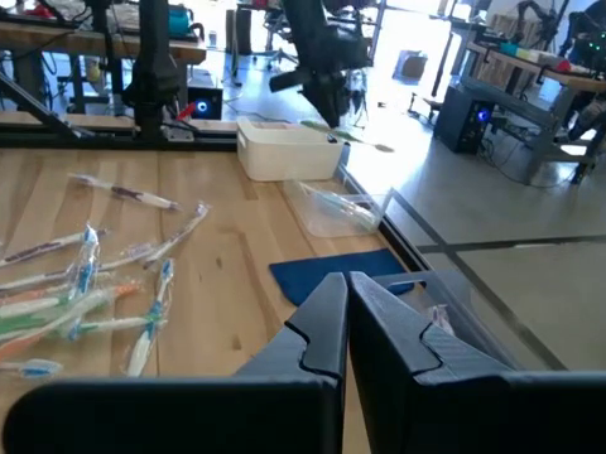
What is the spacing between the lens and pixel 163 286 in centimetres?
50.2

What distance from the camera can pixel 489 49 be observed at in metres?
3.449

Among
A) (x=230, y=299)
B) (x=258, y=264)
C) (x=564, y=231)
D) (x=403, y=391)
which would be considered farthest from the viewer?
(x=564, y=231)

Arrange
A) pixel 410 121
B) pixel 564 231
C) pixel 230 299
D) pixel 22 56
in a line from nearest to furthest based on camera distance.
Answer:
pixel 230 299 → pixel 22 56 → pixel 564 231 → pixel 410 121

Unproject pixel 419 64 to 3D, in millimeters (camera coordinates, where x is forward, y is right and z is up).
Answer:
(4853, 1399, 1944)

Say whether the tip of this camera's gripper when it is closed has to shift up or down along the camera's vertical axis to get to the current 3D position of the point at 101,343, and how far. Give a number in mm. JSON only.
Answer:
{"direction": "down", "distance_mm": 103}

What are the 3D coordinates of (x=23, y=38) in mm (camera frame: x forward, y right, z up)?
(1502, -1016, 686)

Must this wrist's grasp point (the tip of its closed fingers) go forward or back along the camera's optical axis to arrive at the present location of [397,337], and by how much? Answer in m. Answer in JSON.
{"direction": "back", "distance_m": 0.038}

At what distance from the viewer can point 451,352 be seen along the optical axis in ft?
0.213

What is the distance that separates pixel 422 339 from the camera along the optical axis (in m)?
0.069

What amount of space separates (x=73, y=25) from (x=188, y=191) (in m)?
1.320

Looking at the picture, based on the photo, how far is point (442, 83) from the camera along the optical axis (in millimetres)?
4415

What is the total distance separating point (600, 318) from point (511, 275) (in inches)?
17.11

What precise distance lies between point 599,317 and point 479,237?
71.9 centimetres

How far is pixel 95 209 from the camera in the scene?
0.624m

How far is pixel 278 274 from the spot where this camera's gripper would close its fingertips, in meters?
0.459

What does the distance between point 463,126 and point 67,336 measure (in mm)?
3558

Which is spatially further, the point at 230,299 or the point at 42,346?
the point at 230,299

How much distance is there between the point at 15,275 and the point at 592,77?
3.599 metres

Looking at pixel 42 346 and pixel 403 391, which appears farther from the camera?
pixel 42 346

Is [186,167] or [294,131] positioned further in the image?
[294,131]

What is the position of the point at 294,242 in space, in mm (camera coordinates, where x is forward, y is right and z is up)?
(631, -12, -24)

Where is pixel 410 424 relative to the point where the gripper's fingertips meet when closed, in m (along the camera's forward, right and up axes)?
(-0.046, 0.003, -0.013)

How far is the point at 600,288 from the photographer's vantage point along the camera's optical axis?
215.7 cm

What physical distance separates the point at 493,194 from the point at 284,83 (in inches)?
109.67

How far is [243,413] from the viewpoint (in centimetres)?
3.5

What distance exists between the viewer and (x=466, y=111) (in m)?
3.379
